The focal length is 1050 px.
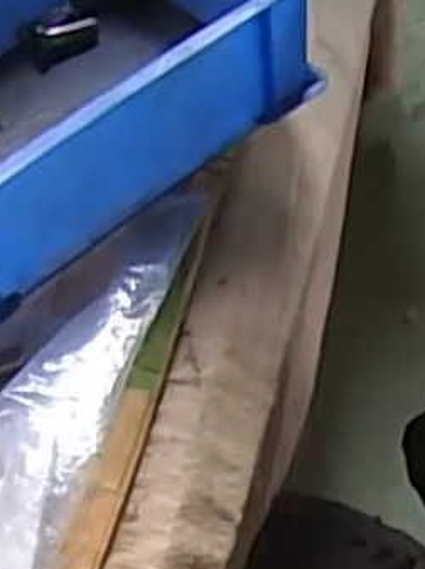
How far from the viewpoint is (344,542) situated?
0.68 meters

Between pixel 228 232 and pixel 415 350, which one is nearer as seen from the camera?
pixel 228 232

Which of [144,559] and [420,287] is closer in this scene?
[144,559]

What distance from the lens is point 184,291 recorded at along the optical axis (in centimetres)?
48.6

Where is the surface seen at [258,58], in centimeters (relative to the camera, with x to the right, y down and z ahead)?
(2.1, -10.4, 48.8)

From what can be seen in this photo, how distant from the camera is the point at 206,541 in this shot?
0.45 m

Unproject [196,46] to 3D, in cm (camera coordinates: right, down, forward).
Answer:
(-0.7, -10.2, 45.7)

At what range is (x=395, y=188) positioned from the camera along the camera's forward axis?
2.972 feet

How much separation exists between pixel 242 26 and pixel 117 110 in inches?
2.78

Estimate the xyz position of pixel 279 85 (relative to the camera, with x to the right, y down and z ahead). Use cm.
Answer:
(3.2, -9.6, 51.5)

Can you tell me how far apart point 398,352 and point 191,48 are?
1.387ft

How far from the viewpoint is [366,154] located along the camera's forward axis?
915 mm

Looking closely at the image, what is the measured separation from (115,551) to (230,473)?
6.7 cm

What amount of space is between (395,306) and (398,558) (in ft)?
0.80

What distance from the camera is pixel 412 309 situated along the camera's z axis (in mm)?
828

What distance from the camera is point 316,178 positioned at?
0.56 metres

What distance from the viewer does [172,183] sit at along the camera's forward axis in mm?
502

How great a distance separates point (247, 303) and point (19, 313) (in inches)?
4.36

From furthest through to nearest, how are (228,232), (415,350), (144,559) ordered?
(415,350) → (228,232) → (144,559)

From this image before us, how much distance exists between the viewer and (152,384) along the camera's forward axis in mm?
462

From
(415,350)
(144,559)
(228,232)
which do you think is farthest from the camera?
(415,350)

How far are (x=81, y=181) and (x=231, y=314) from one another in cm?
9.8

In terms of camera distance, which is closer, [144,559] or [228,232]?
[144,559]
